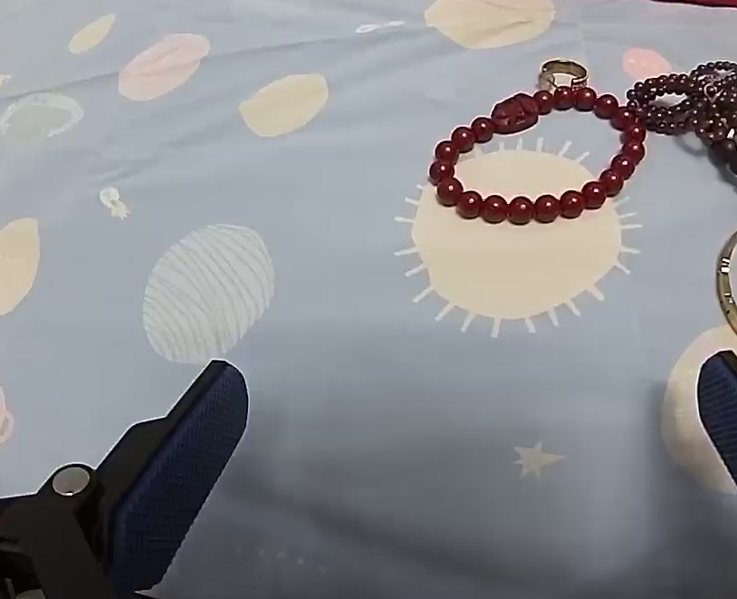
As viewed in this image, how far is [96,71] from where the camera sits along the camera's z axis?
0.24 metres

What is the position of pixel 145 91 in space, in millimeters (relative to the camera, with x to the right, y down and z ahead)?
(-104, -88, 226)

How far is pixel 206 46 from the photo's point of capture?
23.1 cm

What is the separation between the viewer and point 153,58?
237 mm

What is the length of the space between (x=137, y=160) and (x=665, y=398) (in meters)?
0.20

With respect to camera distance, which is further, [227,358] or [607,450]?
[227,358]

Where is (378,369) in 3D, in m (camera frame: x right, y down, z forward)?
(0.002, 0.018, 0.147)

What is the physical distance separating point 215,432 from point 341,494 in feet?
0.13

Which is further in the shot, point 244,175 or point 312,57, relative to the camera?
point 312,57

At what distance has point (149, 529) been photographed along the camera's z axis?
0.264ft

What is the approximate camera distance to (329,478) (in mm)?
136

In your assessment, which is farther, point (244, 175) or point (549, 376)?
point (244, 175)

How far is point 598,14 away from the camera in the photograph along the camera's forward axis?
0.627 ft

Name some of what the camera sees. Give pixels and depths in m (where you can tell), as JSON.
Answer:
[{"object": "blue planet-print cloth", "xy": [286, 242], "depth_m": 0.171}, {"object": "dark red bead bracelet", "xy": [512, 209]}]

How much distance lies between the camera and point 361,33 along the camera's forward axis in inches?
8.34

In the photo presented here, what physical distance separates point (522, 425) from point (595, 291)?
0.04 m

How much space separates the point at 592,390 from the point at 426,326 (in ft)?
0.15

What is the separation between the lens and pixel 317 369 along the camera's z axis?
0.494ft
